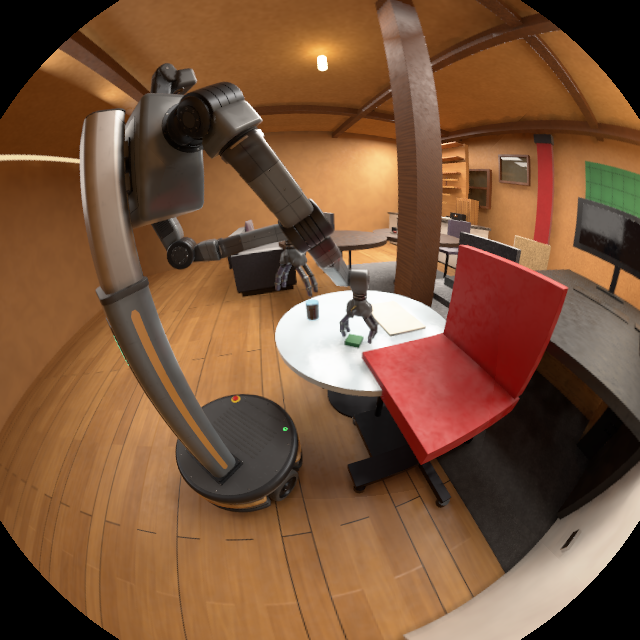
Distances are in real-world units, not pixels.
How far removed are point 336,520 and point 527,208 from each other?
547.9cm

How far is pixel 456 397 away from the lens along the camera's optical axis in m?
0.647

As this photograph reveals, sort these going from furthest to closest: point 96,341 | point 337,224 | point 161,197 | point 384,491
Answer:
point 337,224, point 96,341, point 384,491, point 161,197

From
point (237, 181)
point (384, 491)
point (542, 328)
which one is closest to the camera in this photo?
point (542, 328)

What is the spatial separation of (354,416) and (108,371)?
2.405 metres

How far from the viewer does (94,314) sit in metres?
2.942

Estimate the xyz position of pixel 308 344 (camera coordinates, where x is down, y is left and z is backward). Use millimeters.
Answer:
(112, 53, -1037)

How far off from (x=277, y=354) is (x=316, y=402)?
0.613 meters

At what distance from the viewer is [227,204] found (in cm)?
484.5

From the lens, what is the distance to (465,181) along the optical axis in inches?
129.32

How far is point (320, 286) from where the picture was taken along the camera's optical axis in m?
3.142

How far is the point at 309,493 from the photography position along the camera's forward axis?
2.786ft

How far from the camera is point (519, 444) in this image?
831mm

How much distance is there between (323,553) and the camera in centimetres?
58.0

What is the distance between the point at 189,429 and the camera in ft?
1.754

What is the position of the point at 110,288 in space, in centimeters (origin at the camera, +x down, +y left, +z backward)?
(-6.4, 42.7, -32.2)

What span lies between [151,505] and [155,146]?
1.473 meters

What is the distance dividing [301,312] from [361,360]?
1.761 feet

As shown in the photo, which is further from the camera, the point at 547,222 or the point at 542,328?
the point at 547,222

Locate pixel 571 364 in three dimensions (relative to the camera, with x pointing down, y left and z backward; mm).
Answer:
(162, -914, -447)

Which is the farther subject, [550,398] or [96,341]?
[96,341]

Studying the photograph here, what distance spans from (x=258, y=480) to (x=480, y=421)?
809mm

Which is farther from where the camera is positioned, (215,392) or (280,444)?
(215,392)
